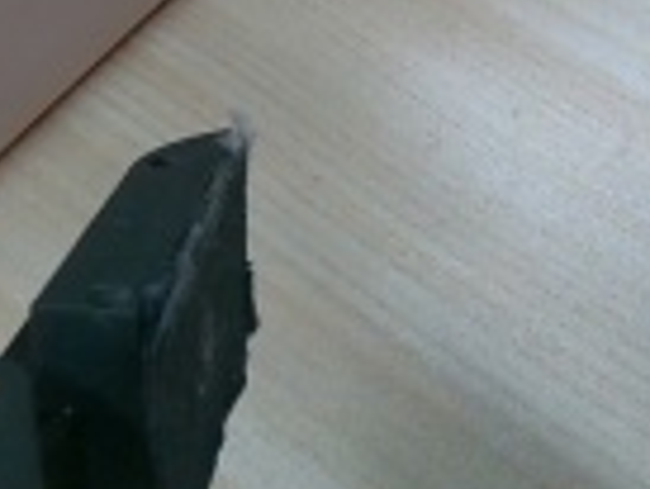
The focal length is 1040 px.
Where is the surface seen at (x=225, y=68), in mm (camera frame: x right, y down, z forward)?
(-16, -28, 165)

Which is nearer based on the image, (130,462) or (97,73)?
(130,462)

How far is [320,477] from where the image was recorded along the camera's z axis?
0.137m

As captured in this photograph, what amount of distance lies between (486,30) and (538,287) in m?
0.044

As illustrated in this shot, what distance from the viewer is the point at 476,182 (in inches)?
5.93

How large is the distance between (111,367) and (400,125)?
0.091 meters

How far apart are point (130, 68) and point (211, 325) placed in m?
0.090

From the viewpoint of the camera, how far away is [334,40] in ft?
0.539

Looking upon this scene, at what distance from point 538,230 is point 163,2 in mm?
74

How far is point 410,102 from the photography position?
158 mm

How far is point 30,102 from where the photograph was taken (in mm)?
159

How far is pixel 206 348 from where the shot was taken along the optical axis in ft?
0.284

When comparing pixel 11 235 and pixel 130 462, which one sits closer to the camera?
pixel 130 462

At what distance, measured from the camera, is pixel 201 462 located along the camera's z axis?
0.285ft

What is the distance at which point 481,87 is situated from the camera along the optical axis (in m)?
0.157

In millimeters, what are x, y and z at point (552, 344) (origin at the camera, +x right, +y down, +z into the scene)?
(31, 13, 139)

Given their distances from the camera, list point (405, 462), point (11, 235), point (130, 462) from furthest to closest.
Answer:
point (11, 235), point (405, 462), point (130, 462)

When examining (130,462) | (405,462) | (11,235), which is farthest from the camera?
(11,235)

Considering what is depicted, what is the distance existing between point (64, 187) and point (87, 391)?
9.1cm

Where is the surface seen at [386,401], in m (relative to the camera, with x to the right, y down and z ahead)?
(0.008, 0.020, 0.139)

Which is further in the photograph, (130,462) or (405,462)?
(405,462)

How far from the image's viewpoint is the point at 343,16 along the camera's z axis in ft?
0.546
